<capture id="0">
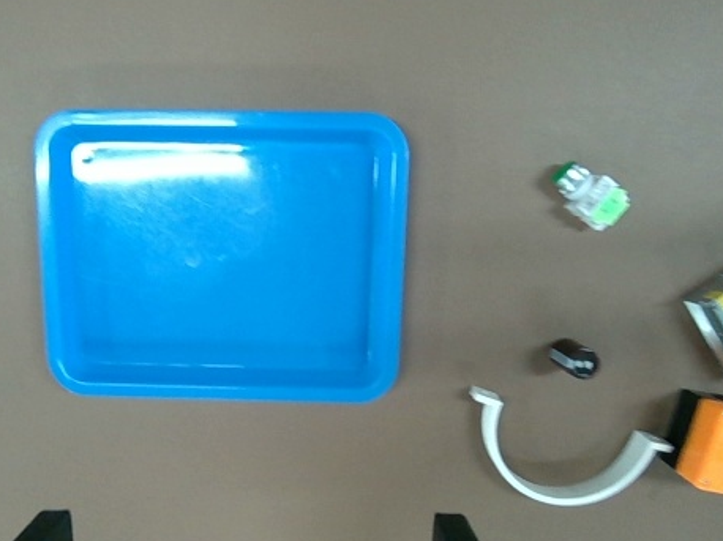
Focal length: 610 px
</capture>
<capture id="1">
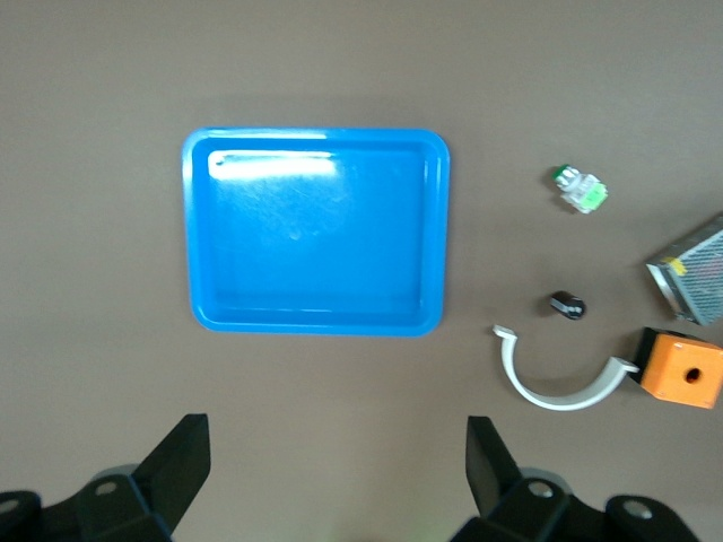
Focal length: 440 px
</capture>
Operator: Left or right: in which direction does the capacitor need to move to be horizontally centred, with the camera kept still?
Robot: left
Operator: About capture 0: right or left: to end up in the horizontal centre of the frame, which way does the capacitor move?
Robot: left
